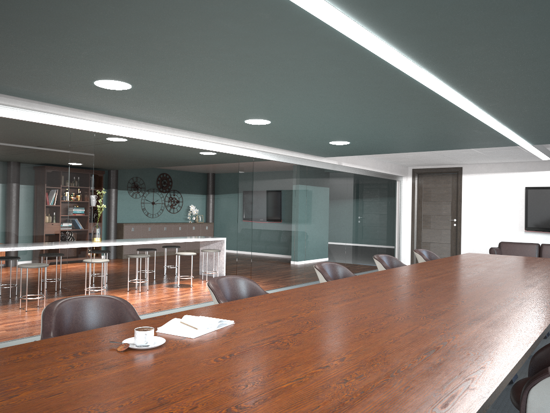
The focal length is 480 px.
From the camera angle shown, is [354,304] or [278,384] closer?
[278,384]

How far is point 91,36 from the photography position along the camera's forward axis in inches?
93.7

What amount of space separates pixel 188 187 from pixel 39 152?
9.16 metres

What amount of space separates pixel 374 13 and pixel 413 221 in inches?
338

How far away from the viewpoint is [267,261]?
6.51m

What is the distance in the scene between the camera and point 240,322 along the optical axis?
2.01m

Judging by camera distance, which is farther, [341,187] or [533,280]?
[341,187]

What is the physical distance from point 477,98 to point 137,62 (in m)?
2.39

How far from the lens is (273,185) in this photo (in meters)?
6.59

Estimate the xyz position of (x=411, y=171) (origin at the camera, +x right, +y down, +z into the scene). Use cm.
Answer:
(292, -75, 1021)

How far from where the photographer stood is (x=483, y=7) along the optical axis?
1.96 metres

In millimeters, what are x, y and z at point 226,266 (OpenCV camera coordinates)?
(-1020, 1257, 9995)

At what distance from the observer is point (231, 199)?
43.8ft

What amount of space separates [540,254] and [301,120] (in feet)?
18.8

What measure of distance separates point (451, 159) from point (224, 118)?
5.67 m

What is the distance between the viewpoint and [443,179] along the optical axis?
983 centimetres

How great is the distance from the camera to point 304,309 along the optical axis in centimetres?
231

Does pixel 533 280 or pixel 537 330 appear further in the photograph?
pixel 533 280

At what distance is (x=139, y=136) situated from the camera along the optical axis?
4.79m

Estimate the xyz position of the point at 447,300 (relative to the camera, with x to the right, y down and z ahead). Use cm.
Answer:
(95, 52, 262)

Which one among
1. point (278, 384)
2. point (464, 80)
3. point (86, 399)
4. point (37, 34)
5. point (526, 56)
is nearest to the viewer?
point (86, 399)

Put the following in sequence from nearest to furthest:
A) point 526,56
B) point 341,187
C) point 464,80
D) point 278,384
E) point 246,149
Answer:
point 278,384 → point 526,56 → point 464,80 → point 246,149 → point 341,187

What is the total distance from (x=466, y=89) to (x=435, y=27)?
1203 millimetres
